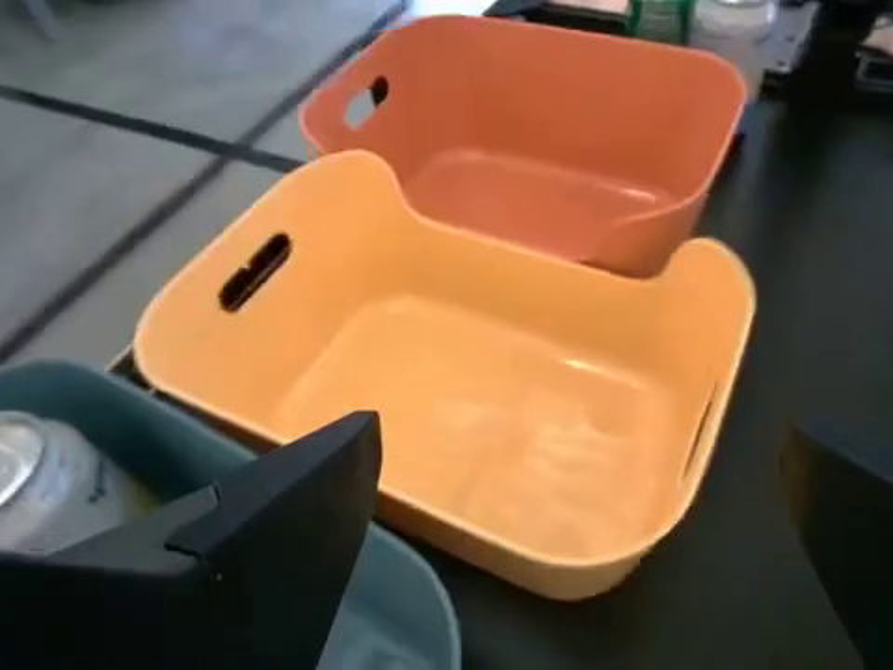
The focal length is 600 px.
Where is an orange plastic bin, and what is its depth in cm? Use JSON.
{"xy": [547, 129], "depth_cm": 50.4}
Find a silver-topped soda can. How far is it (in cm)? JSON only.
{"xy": [26, 492], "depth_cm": 23.8}
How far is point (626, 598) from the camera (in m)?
0.317
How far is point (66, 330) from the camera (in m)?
1.521
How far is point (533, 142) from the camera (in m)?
0.519
